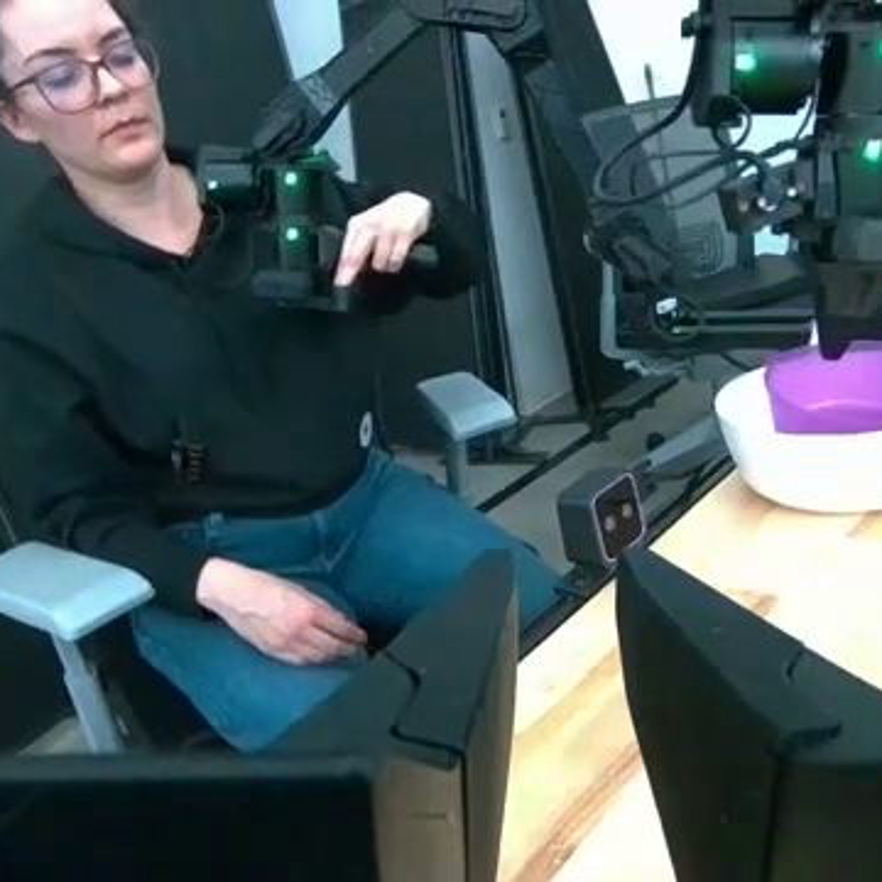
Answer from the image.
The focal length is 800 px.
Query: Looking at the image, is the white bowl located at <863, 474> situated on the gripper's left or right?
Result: Right.
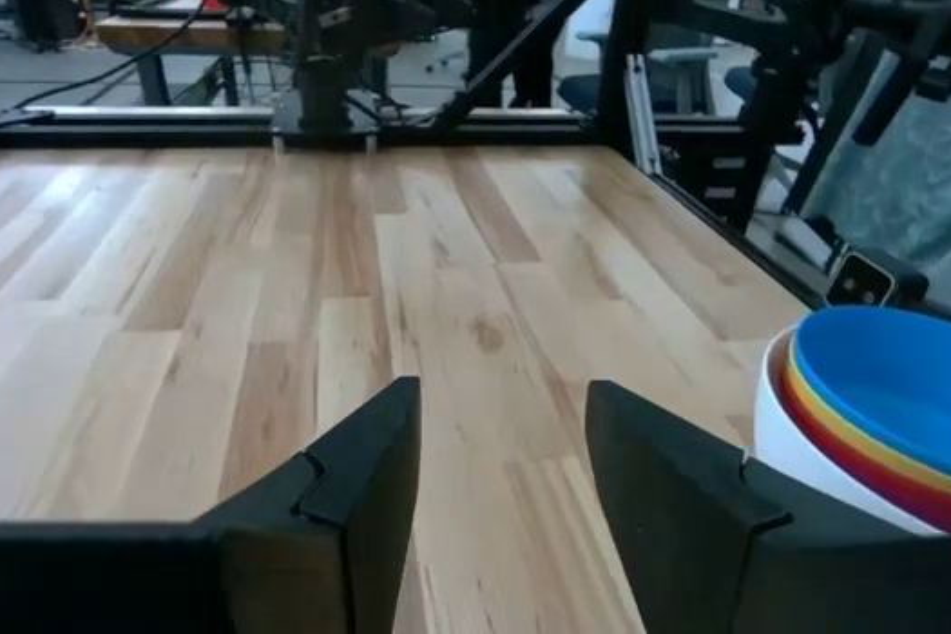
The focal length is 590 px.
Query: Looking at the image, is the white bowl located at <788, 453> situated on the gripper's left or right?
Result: Right.
